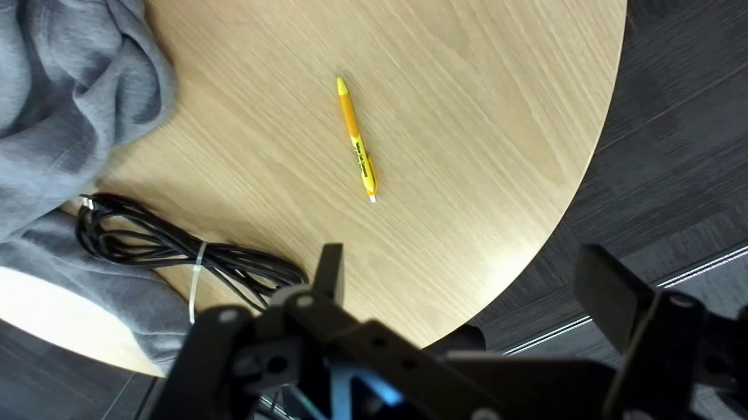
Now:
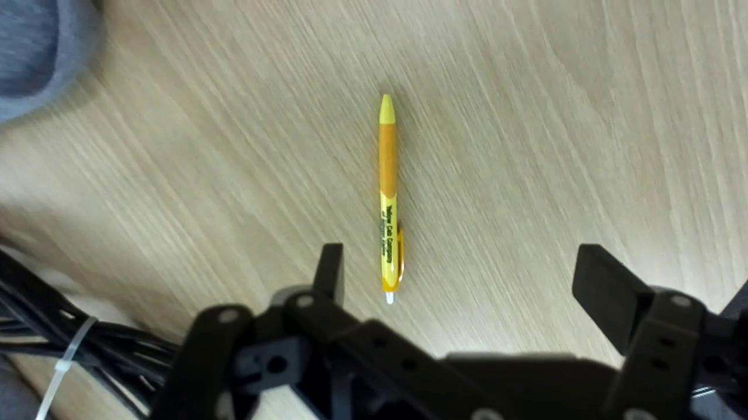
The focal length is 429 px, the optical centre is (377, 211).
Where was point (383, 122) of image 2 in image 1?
[341, 94]
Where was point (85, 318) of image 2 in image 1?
[201, 242]
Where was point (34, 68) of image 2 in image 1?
[149, 105]
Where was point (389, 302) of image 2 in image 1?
[373, 201]
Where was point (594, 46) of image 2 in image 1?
[452, 23]
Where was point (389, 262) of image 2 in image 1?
[366, 177]
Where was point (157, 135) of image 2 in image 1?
[217, 127]
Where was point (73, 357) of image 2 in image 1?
[201, 263]
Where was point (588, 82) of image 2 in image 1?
[455, 45]
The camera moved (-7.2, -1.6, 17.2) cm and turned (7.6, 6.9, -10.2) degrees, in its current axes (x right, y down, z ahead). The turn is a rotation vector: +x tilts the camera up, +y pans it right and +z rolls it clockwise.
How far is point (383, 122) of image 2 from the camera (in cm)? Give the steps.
Same point in image 1: (341, 94)
Lens distortion: small
Without the rotation = (341, 94) rotated by (-7.6, -6.9, 10.2) degrees = (306, 143)
Shift in x = 306 - 383 = -77 px
Pixels from centre = 306 - 377 = -71 px
Depth = (focal length * move right - pixels from centre * move ahead) / shift = (429 * (-7.2) - (-71) * 17.2) / (-77) = (-3088.8 - (-1221.2)) / (-77) = -1867.6 / (-77) = 24.3 cm
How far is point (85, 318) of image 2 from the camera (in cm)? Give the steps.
Same point in image 1: (201, 242)
Lens distortion: small
Without the rotation = (201, 242) rotated by (-7.6, -6.9, 10.2) degrees = (126, 264)
Shift in y = 264 - 318 = -54 px
Pixels from centre = 264 - 211 = 53 px
Depth = (focal length * move down - pixels from centre * move ahead) / shift = (429 * (-1.6) - 53 * 17.2) / (-54) = (-686.4 - 911.6) / (-54) = -1598 / (-54) = 29.6 cm
